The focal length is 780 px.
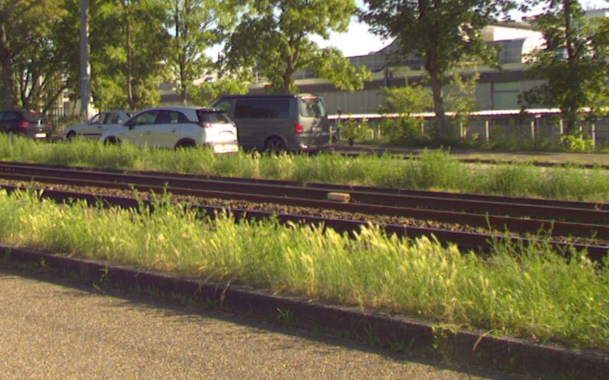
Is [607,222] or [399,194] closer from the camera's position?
[607,222]

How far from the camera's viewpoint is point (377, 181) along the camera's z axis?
46.5 feet

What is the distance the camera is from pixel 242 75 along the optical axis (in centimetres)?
4082

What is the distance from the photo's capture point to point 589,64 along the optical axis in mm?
27522

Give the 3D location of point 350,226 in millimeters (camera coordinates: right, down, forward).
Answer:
(513, 401, 9479)

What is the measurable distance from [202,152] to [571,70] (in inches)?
646

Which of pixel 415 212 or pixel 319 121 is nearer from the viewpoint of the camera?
pixel 415 212

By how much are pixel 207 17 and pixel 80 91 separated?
371 inches

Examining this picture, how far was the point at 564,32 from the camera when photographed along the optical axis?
27683 millimetres

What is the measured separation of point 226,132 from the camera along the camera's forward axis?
1935 cm

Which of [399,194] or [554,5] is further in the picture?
[554,5]

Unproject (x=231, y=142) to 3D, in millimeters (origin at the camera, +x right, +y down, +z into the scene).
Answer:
(-1817, -1135, 19370)

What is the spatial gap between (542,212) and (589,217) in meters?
0.57

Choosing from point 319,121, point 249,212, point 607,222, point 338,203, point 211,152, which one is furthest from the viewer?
point 319,121

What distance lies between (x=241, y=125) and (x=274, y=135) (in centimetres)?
384

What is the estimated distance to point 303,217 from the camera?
9886mm

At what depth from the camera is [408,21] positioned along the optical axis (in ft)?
87.9

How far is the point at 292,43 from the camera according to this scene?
34.7 m

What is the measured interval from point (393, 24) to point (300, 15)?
6.10m

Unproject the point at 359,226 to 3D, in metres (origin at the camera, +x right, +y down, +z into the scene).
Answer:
(0.61, 0.40, 9.37)

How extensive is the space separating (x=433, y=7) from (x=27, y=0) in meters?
22.5

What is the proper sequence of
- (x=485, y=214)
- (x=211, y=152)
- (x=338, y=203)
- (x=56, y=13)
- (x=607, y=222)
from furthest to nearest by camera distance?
(x=56, y=13), (x=211, y=152), (x=338, y=203), (x=485, y=214), (x=607, y=222)

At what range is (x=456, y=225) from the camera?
10.5 meters
